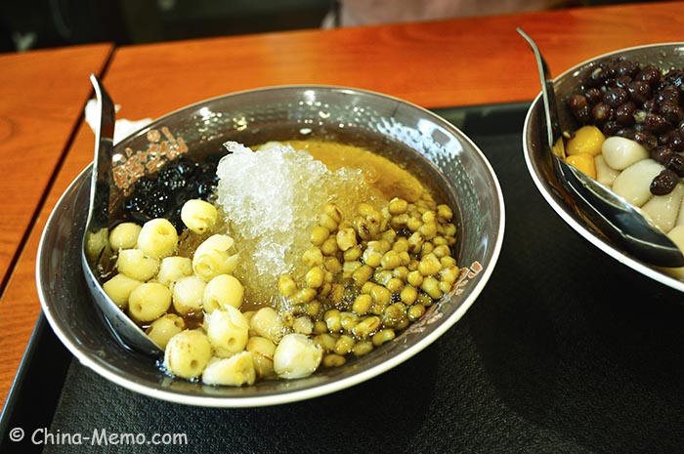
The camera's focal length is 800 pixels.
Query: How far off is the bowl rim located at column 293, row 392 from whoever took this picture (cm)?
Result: The depth is 28.2 centimeters.
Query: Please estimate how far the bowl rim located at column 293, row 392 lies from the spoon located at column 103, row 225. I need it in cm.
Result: About 13.1 centimeters apart.
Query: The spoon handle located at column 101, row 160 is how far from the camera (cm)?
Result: Maybe 35.6 centimeters.
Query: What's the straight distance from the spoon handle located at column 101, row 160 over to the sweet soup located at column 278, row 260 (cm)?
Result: That's roughly 9.2 centimeters.
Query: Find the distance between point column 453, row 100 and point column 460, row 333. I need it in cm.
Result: 17.7 centimeters or so.
